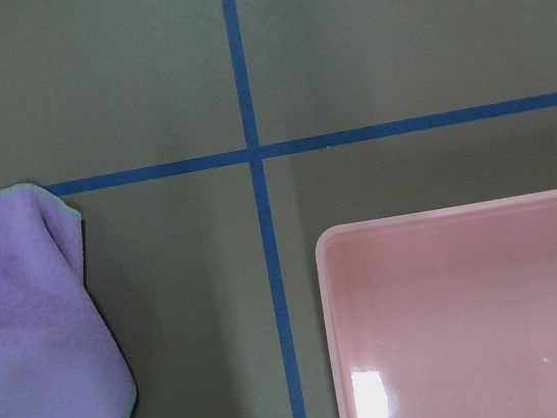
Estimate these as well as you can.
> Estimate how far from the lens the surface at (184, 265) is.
14.3 inches.
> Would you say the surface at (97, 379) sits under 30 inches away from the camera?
Yes.
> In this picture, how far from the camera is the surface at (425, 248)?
14.0 inches.
